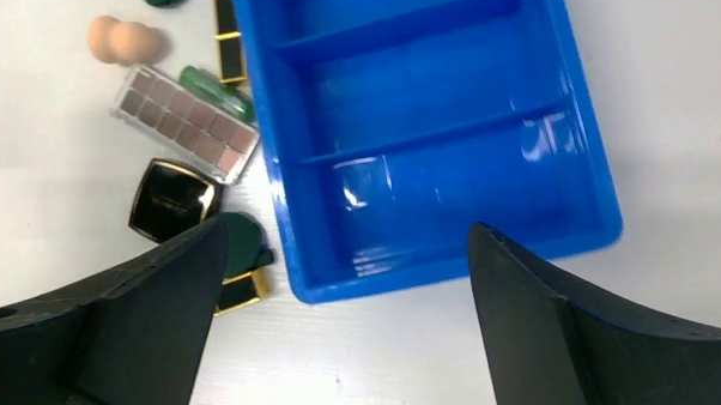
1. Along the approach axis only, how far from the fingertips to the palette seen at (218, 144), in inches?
Approximately 7.3 inches.
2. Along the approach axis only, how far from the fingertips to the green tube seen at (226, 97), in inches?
Approximately 8.1 inches.
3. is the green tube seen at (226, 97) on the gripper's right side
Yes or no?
No.
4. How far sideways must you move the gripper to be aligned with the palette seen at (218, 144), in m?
0.116 meters to the left.
